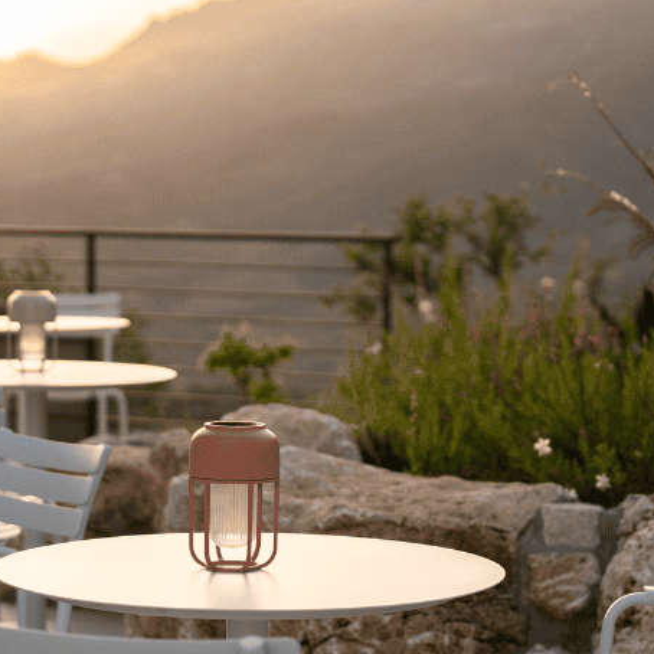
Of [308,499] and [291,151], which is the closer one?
[308,499]

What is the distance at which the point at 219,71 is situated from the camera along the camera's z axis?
2589 cm

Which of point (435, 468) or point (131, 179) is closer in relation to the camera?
point (435, 468)

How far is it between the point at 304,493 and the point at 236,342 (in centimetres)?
260

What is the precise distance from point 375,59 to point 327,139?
1.31 m

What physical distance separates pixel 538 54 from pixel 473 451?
2133 centimetres

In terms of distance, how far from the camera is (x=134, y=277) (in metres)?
28.6

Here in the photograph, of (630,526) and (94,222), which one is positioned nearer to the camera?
(630,526)

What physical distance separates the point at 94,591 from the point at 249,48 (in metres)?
23.3

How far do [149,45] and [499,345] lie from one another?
20586 millimetres

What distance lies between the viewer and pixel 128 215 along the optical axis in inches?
1064

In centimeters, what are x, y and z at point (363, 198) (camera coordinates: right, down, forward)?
(52, -184, 2646)

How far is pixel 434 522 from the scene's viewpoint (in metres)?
3.76

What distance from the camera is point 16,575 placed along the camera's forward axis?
2350 mm

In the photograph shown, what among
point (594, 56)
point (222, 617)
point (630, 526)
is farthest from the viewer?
point (594, 56)

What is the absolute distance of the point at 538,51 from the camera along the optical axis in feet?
82.6

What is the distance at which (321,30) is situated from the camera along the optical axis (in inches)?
997

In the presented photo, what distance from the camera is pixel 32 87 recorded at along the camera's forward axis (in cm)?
2643

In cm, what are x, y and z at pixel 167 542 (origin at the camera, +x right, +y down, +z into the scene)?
(-24, 32, 272)

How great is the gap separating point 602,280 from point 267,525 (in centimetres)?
308

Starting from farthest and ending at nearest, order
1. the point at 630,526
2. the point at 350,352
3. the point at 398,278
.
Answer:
the point at 398,278, the point at 350,352, the point at 630,526

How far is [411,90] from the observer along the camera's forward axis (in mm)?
26351

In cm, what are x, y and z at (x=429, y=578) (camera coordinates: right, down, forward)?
(14, 33, 239)
